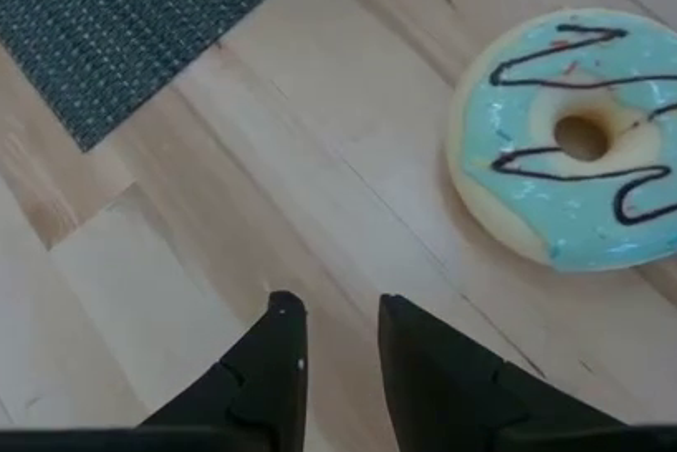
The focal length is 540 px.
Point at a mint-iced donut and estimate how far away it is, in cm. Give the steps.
Position in the image: (593, 70)
Edges: (593, 10), (593, 269)
Size in the image = 269 - 10 = 259 px
Physical size ≈ 7.8 cm
Depth = focal length * physical size / size in the image = 540 * 7.8 / 259 = 16.3 cm
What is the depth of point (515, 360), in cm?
16.8
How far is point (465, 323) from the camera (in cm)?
17.3
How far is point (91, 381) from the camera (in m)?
0.187
